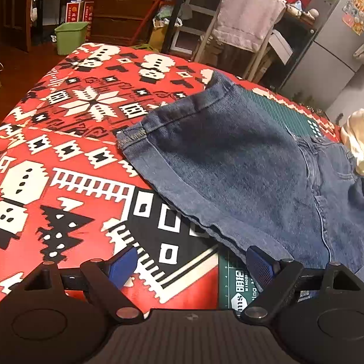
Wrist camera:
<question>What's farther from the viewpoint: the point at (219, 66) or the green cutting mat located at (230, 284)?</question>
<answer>the point at (219, 66)</answer>
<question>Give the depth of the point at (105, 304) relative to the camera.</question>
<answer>6.3 cm</answer>
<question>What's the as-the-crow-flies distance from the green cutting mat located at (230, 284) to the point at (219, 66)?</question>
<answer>174.2 cm</answer>
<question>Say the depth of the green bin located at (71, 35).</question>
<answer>117.6 cm</answer>
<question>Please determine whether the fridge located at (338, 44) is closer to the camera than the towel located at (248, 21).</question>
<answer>no</answer>
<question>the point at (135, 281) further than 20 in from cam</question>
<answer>no</answer>
